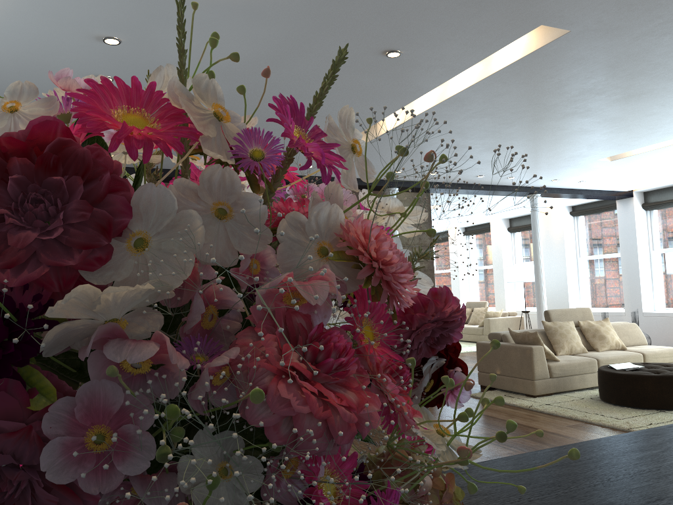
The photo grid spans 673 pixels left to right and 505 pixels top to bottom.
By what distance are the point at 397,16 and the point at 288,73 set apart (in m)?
1.16

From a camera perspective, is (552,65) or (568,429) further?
(568,429)

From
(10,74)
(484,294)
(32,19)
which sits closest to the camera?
(32,19)

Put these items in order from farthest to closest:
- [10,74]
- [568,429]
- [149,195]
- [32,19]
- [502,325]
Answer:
[502,325], [568,429], [10,74], [32,19], [149,195]

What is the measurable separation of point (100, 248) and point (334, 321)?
0.42 metres

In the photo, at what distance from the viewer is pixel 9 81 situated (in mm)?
4446

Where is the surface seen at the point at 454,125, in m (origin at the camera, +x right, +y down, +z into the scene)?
(1.25, -1.34, 6.19)

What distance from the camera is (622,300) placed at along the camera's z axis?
1189 centimetres

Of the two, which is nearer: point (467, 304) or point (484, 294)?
point (467, 304)

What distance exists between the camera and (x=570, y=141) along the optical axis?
710cm

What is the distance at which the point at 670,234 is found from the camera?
10968mm

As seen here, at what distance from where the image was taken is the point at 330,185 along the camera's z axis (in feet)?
1.49

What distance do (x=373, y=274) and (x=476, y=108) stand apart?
18.3ft

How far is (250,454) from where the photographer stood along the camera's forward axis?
14.5 inches

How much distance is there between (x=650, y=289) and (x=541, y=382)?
6062 mm

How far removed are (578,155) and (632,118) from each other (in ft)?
5.50

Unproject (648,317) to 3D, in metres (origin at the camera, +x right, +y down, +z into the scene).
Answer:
(5.88, 1.22, 11.00)

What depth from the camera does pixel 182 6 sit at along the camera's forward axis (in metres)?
0.35

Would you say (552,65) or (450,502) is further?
(552,65)

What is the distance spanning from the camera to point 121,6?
3.40 metres

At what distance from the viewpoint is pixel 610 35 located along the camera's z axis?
4092 mm

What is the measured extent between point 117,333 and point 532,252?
1479cm

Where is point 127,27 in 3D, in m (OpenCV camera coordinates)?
(-1.31, -1.41, 3.67)
